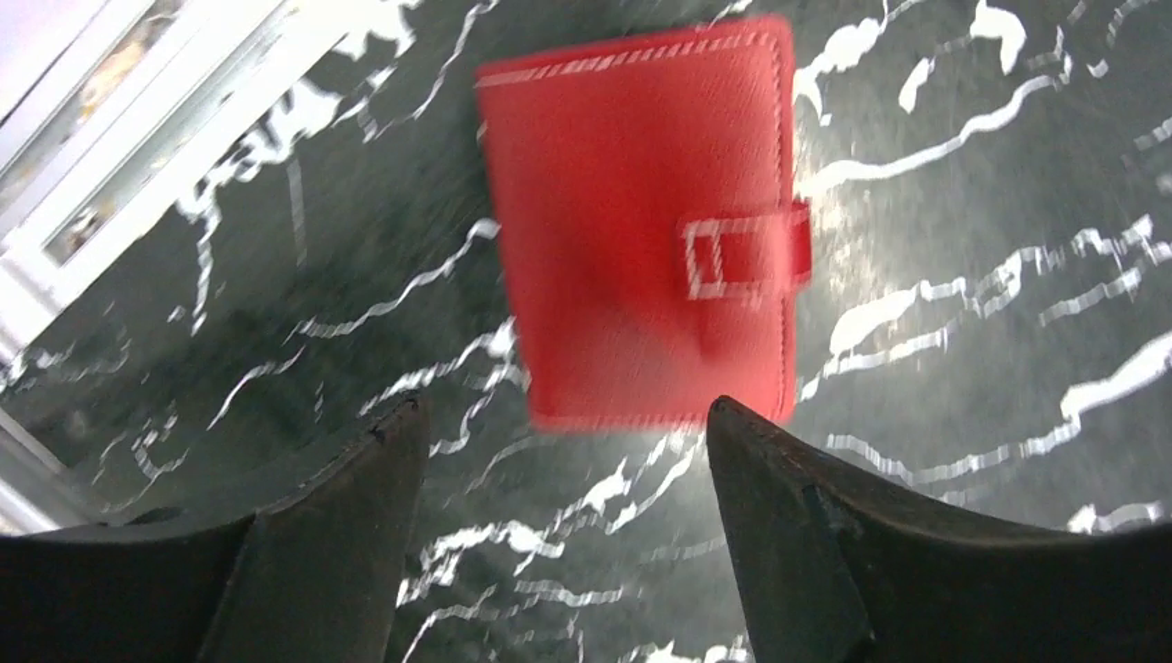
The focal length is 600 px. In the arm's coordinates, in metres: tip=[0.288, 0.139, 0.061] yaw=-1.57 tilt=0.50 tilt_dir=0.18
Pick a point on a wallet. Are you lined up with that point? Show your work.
Wallet: pixel (653, 217)
Where the gripper would land: (574, 368)
Error right in the image ≈ 0.019 m
Error up in the image ≈ 0.044 m
Image right, in the arm's axes = (cos(yaw), sin(yaw)) = (cos(-1.57), sin(-1.57)) = (0.001, -1.000)
Image up, in the arm's axes = (-sin(yaw), cos(yaw)) = (1.000, 0.001)
Move = error right × image right + error up × image up = 0.019 × (0.001, -1.000) + 0.044 × (1.000, 0.001) = (0.044, -0.019) m
New position = tip + move = (0.288, 0.139) + (0.044, -0.019) = (0.332, 0.120) m
Distance to move = √(0.044² + (-0.019)²) = 0.048 m
Lined up (within 0.02 m)? 0.048 ≥ 0.02, so no
